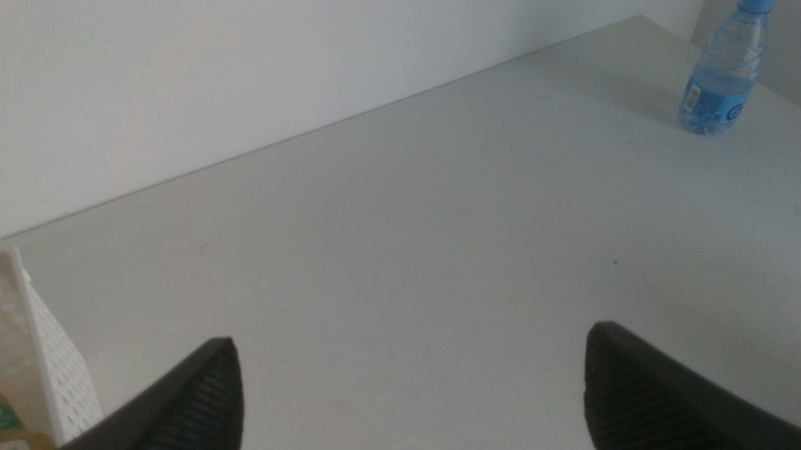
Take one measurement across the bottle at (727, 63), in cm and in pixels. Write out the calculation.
Physical size ~ 6.2 cm
Opposite edges: (702, 51), (756, 77)
Size in the image = sqrt((756 - 702)**2 + (77 - 51)**2) = 60 px
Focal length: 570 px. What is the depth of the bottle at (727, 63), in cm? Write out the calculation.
Depth = focal length * physical size / size in the image = 570 * 6.2 / 60 = 58.9 cm
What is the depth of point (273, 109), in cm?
66.3
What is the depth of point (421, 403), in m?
0.463
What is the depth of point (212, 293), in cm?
54.7
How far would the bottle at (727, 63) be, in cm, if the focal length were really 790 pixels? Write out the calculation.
Depth = focal length * physical size / size in the image = 790 * 6.2 / 60 = 81.6 cm
